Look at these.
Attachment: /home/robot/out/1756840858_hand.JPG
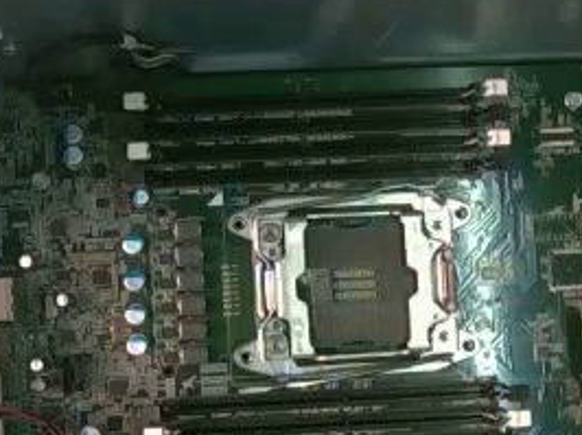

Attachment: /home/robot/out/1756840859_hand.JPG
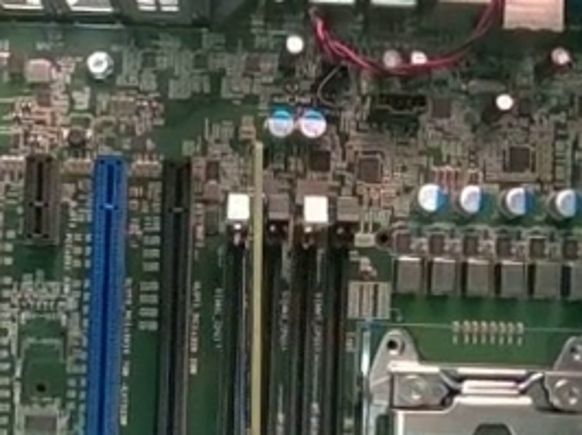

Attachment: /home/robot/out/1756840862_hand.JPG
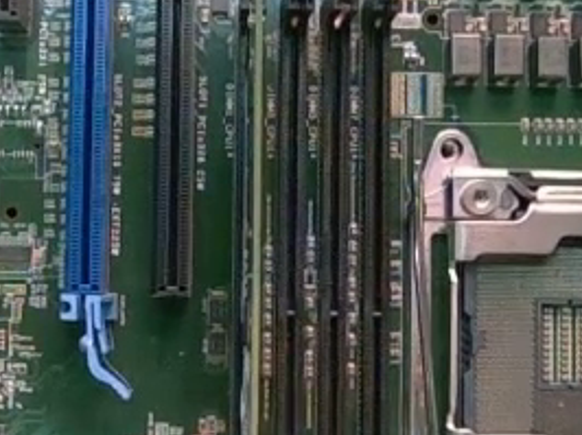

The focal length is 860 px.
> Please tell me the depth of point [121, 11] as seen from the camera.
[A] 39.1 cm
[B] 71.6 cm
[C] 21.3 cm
[C]
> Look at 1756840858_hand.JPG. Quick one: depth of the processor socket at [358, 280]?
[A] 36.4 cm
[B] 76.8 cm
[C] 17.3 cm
[A]
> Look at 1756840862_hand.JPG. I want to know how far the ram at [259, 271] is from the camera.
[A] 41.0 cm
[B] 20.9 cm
[B]
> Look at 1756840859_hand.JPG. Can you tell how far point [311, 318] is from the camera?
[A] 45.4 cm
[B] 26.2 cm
[B]
